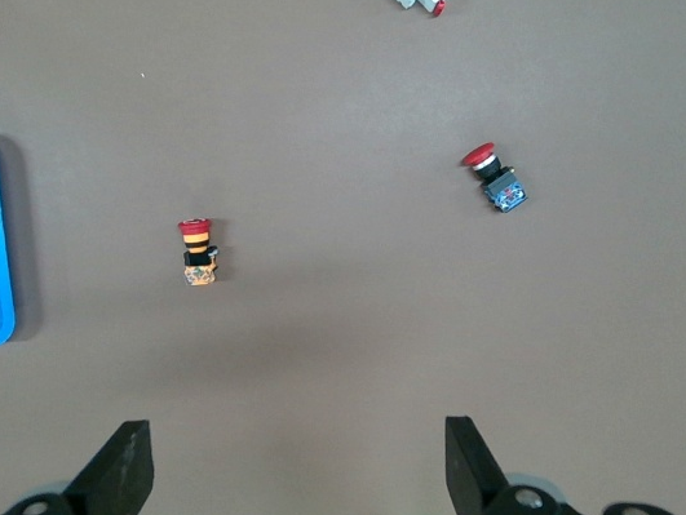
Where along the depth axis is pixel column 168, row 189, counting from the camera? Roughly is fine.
61 cm
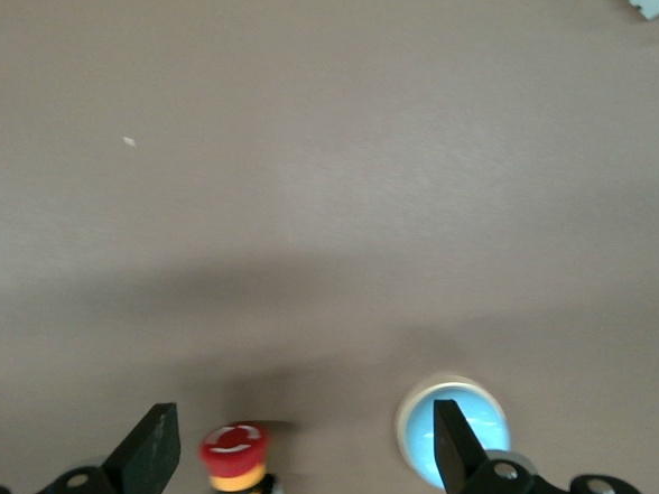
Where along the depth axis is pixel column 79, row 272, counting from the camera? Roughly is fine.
26 cm
